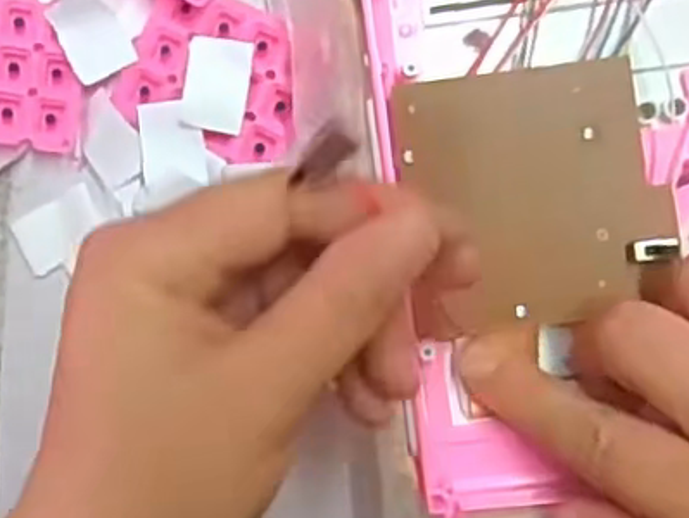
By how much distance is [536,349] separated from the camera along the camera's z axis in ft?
1.00

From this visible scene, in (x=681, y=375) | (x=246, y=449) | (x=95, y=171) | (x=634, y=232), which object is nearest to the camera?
(x=246, y=449)

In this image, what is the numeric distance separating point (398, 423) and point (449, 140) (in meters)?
0.08

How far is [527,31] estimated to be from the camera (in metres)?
0.29

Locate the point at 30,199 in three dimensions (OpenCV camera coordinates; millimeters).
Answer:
(-105, -20, 330)

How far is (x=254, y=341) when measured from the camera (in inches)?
8.99

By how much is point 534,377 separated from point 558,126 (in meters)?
0.07

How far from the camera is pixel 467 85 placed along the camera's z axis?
29.6 cm

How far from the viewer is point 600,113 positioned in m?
0.29

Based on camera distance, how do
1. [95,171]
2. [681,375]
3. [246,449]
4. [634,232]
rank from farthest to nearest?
[95,171] > [634,232] > [681,375] > [246,449]

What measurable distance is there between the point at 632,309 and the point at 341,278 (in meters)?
0.08

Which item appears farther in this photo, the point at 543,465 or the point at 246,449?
the point at 543,465

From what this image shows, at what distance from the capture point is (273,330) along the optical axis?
0.23 metres

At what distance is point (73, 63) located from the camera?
32.3 cm

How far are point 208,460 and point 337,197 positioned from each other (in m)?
0.07

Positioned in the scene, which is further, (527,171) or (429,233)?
(527,171)

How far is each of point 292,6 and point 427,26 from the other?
0.140 feet

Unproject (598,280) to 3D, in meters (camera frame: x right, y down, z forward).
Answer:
(0.071, 0.006, 0.297)

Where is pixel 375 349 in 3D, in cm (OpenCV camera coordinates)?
(0.7, 2.2, 25.7)

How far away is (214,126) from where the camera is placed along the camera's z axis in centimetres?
32.2

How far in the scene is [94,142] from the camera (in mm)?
327

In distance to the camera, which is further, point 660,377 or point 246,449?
point 660,377

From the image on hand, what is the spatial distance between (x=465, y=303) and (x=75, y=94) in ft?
0.46
